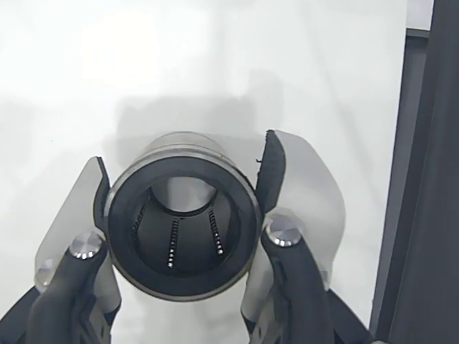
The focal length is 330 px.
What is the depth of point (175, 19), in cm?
15.3
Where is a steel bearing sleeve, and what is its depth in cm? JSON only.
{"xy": [183, 235], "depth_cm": 13.3}
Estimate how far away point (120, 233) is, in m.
0.10
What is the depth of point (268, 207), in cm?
9.6
